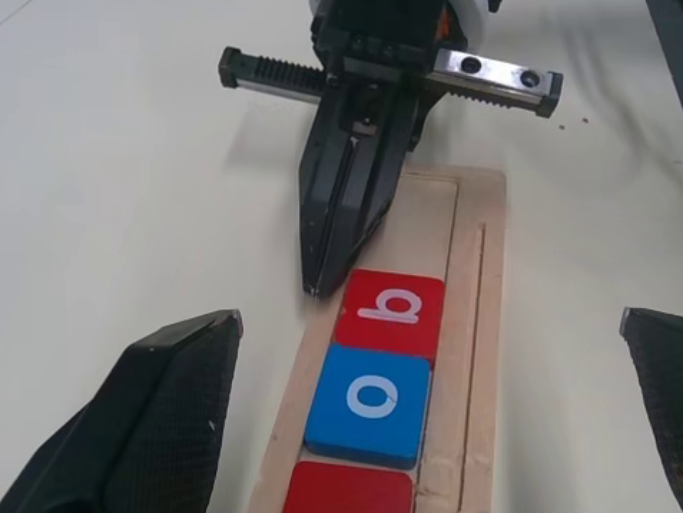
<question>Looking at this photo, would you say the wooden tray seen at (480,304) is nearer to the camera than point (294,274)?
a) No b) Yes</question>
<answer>b</answer>
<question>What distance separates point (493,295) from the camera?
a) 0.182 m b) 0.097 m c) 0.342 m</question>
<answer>a</answer>
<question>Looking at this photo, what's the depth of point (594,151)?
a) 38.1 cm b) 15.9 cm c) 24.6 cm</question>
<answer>c</answer>
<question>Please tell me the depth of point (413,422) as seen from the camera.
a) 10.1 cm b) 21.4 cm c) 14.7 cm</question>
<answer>c</answer>
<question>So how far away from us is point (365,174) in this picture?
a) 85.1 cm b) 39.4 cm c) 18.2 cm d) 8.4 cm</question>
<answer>c</answer>
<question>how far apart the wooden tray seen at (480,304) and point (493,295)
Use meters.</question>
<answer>0.006 m.</answer>
